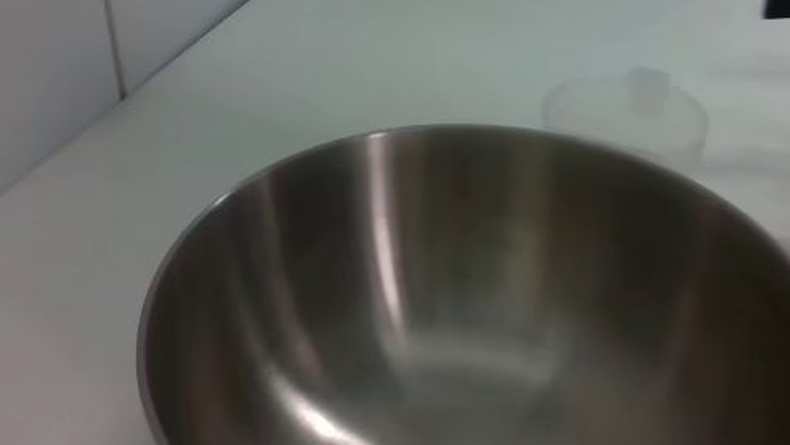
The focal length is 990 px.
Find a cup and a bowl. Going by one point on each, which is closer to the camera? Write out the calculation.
Cup: pixel (628, 112), depth: about 57.8 cm
Bowl: pixel (503, 324), depth: about 42.9 cm
Compare the depths: 42.9 < 57.8
Closer: bowl
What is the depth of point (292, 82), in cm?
63.0
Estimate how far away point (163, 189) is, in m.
0.537
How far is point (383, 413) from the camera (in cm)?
39.4
